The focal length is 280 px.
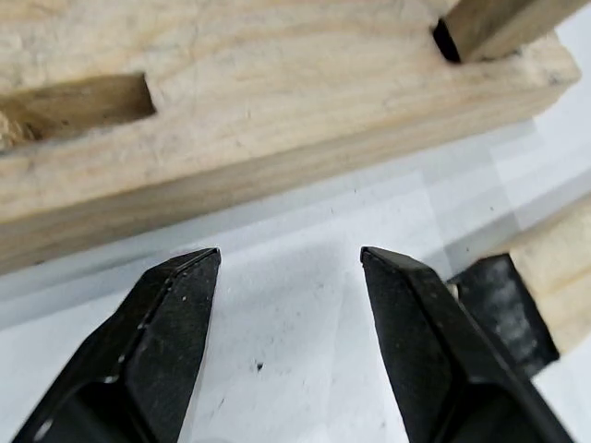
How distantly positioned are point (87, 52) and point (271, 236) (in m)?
0.08

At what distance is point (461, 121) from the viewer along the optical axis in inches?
4.69

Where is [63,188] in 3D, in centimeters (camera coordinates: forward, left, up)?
(6.9, 5.7, 1.2)

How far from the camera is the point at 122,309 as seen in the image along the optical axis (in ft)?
0.20

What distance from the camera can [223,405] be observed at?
9.1 centimetres

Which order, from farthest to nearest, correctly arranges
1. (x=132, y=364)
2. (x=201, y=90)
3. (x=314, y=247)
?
(x=314, y=247)
(x=201, y=90)
(x=132, y=364)

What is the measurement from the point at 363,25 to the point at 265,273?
0.10m

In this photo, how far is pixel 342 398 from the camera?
0.10m

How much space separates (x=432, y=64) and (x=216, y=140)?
3.38 inches

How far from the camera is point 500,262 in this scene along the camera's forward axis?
9.6 cm

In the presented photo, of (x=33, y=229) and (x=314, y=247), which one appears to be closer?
(x=33, y=229)

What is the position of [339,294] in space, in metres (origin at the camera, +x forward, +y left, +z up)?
(0.108, -0.018, -0.022)

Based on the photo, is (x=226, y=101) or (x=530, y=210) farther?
(x=530, y=210)

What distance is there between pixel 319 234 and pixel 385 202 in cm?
3.4

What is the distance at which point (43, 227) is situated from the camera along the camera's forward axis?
0.241 feet

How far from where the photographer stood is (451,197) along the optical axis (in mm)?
129

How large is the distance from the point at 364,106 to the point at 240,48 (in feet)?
0.14

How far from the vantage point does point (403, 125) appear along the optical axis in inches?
3.98

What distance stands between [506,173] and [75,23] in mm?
180

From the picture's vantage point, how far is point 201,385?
3.58 inches

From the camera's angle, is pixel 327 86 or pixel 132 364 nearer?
pixel 132 364

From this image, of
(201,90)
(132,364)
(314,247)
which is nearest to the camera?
(132,364)

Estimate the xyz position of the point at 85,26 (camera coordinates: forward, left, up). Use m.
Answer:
(0.078, 0.059, 0.060)
